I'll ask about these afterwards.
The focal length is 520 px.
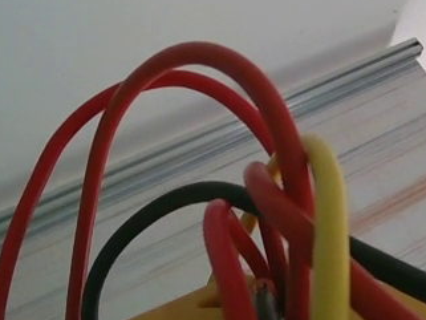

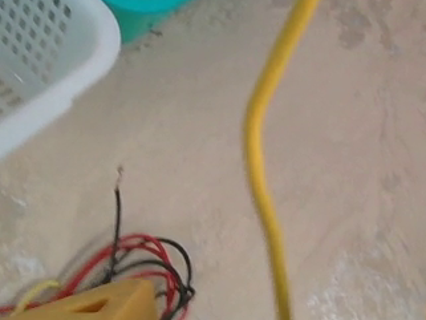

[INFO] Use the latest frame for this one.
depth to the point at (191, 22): 0.480m
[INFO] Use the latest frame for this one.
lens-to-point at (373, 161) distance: 0.476m
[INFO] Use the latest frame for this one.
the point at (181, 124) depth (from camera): 0.436m
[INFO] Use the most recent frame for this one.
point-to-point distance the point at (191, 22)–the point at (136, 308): 0.422m
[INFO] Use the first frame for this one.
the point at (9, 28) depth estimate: 0.628m
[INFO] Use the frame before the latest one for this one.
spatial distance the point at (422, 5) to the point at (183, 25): 0.526m
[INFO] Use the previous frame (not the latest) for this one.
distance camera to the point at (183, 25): 0.742m
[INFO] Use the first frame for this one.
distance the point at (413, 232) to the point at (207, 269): 0.342m
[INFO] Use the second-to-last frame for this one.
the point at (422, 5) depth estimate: 0.969m
